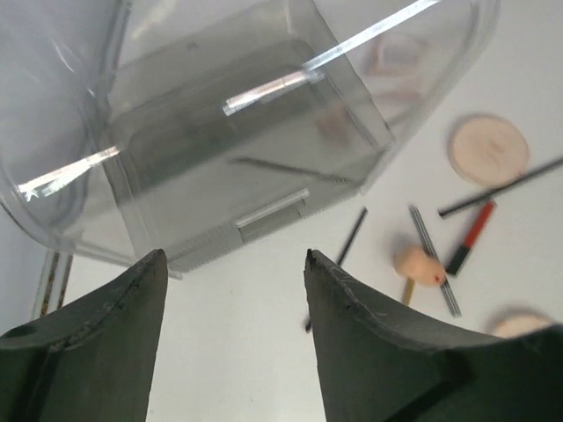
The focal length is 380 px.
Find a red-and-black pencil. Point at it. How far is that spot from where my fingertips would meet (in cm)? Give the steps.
Where the fingertips would meet: pixel (235, 257), depth ~ 14.9 cm
Red-and-black pencil: pixel (464, 250), depth ~ 43.7 cm
Ahead = object depth - fingertip depth = 43.7 - 14.9 = 28.8 cm
Right of the fingertips ~ 26.3 cm
Down from the fingertips ~ 2.6 cm
Straight-line distance = sqrt(ahead**2 + right**2 + down**2) = sqrt(28.8**2 + 26.3**2 + 2.6**2) = 39.1 cm
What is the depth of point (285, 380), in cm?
43.0
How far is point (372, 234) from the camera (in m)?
0.460
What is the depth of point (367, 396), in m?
0.076
